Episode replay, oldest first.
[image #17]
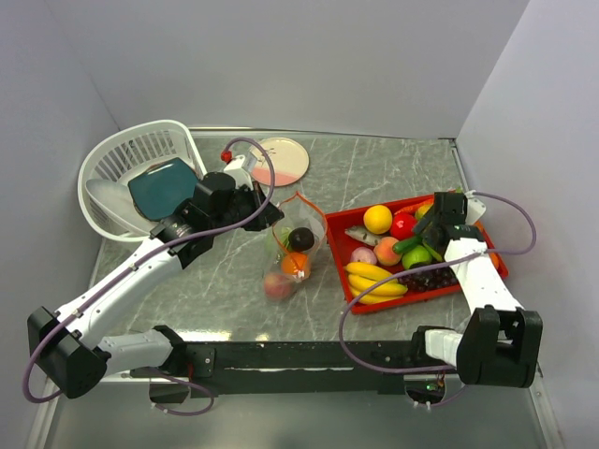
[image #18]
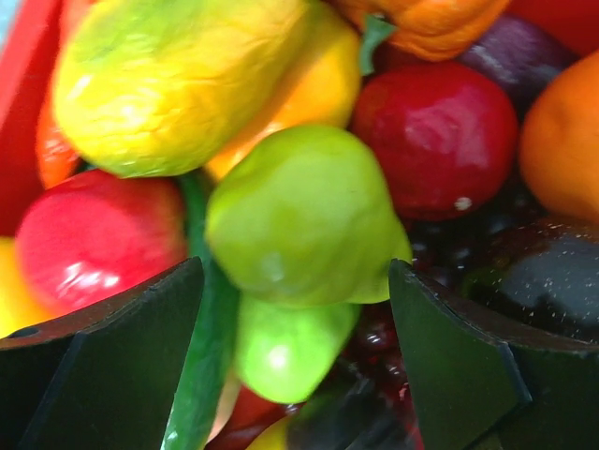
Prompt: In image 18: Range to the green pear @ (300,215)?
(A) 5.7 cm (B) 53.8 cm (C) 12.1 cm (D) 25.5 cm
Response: (C)

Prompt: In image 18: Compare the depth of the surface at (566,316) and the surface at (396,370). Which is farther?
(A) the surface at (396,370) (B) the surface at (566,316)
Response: (A)

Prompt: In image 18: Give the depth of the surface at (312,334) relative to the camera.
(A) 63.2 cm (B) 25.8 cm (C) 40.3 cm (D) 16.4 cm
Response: (D)

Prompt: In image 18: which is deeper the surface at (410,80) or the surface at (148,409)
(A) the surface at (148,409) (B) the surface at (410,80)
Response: (B)

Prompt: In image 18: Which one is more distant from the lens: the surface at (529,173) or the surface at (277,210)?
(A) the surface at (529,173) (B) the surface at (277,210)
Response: (A)

